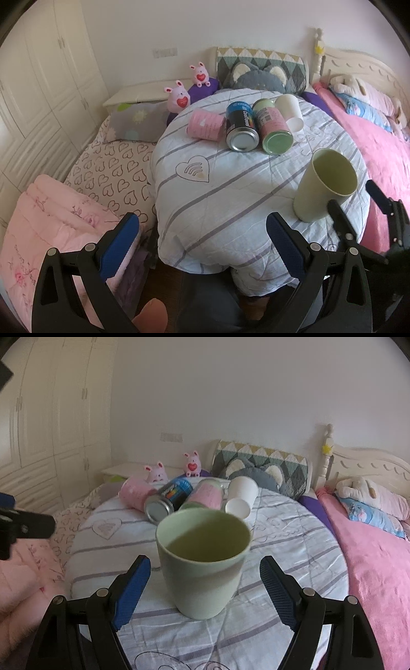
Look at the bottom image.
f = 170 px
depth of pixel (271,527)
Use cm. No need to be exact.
33 cm.

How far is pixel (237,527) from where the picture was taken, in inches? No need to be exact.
6 in.

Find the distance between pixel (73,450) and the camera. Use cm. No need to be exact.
135 cm.

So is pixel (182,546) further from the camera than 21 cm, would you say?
No.

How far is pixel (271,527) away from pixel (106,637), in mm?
336 mm.

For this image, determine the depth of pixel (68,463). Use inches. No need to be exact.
53 in.

